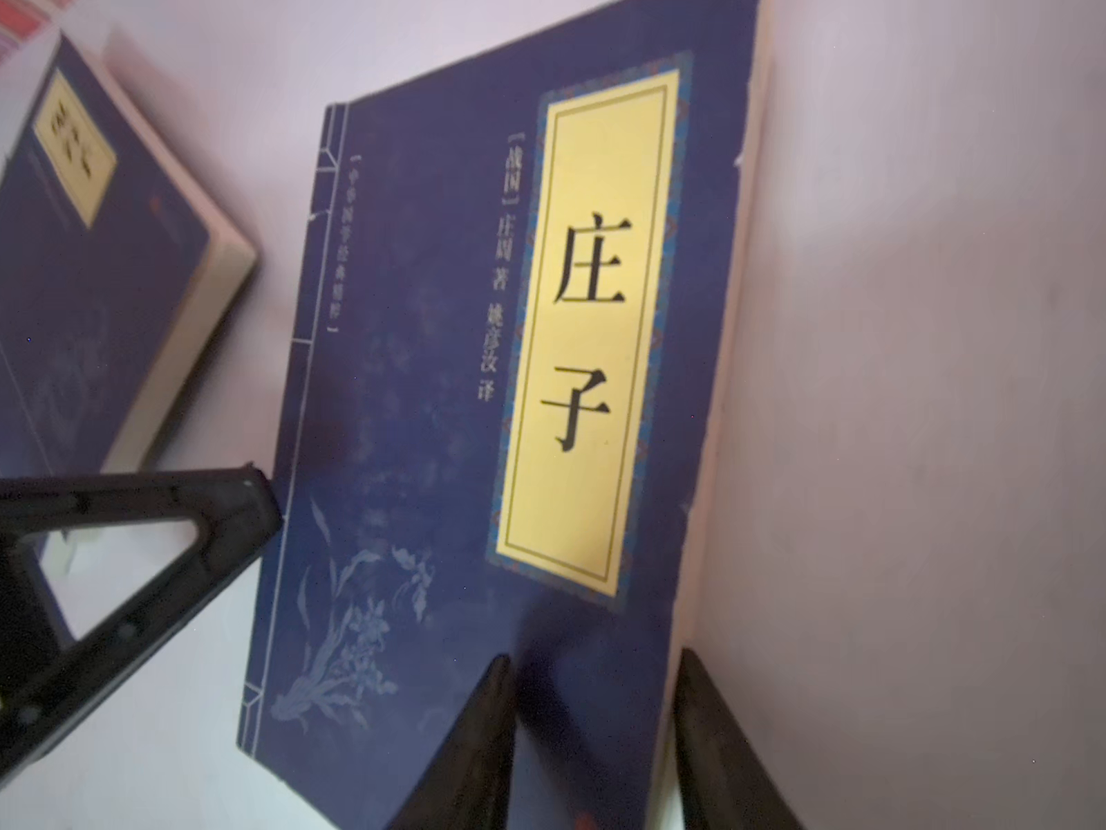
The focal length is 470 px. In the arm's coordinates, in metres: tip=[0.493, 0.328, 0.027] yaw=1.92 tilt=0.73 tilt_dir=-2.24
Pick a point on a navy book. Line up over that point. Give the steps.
Navy book: pixel (529, 203)
Spot straight below the gripper: (603, 679)
Gap right in the image ≈ -0.017 m
Gap up in the image ≈ 0.098 m
Image right, in the arm's axes = (cos(yaw), sin(yaw)) = (cos(1.92), sin(1.92)) = (-0.342, 0.940)
Image up, in the arm's axes = (-sin(yaw), cos(yaw)) = (-0.940, -0.342)
Move = gap right × image right + gap up × image up = -0.017 × (-0.342, 0.940) + 0.098 × (-0.940, -0.342) = (-0.086, -0.049) m
New position = tip + move = (0.493, 0.328) + (-0.086, -0.049) = (0.407, 0.279) m
Distance to move = √((-0.086)² + (-0.049)²) = 0.099 m
Lined up before moving (within 0.02 m)? 0.099 ≥ 0.02, so no
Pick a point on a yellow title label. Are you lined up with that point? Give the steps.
Yellow title label: pixel (607, 153)
Spot straight below the gripper: (603, 679)
Gap right in the image ≈ 0.004 m
Gap up in the image ≈ 0.103 m
Image right, in the arm's axes = (cos(yaw), sin(yaw)) = (cos(1.92), sin(1.92)) = (-0.342, 0.940)
Image up, in the arm's axes = (-sin(yaw), cos(yaw)) = (-0.940, -0.342)
Move = gap right × image right + gap up × image up = 0.004 × (-0.342, 0.940) + 0.103 × (-0.940, -0.342) = (-0.098, -0.031) m
New position = tip + move = (0.493, 0.328) + (-0.098, -0.031) = (0.395, 0.297) m
Distance to move = √((-0.098)² + (-0.031)²) = 0.103 m
Lined up (within 0.02 m)? 0.103 ≥ 0.02, so no
